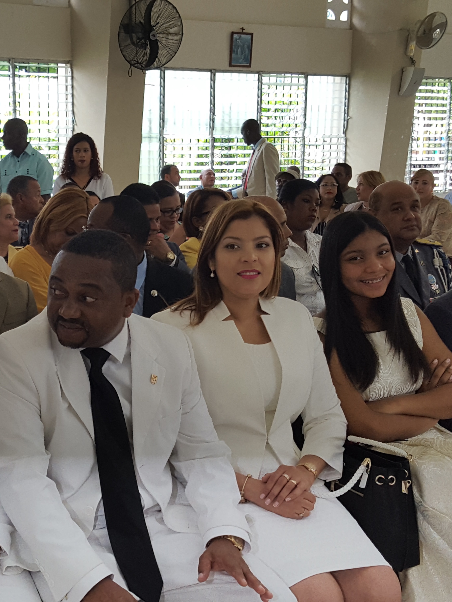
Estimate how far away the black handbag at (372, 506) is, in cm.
227.5
